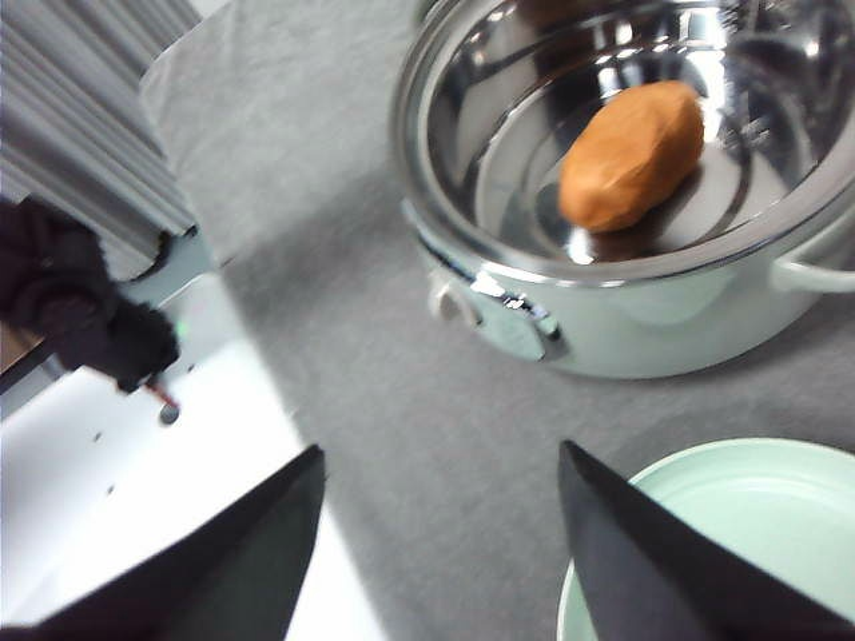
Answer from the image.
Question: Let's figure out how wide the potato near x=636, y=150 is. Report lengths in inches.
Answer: about 2.3 inches

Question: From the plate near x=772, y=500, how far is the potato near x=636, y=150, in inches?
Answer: about 7.5 inches

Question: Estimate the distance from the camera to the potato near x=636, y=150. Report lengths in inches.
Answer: about 12.1 inches

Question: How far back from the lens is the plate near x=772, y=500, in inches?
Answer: about 12.1 inches

